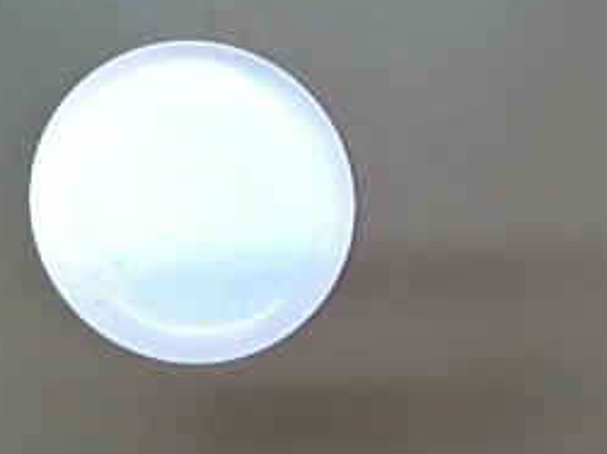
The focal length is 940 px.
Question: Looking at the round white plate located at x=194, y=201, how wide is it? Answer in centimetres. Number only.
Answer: 18.6

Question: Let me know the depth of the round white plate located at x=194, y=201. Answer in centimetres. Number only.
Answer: 54.7

